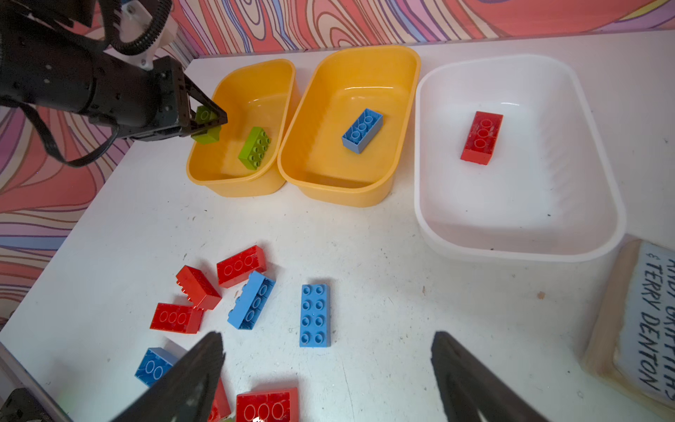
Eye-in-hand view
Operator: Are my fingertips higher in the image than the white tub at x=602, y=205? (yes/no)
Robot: No
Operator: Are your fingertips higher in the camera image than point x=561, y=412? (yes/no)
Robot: Yes
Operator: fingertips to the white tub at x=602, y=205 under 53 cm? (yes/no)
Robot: Yes
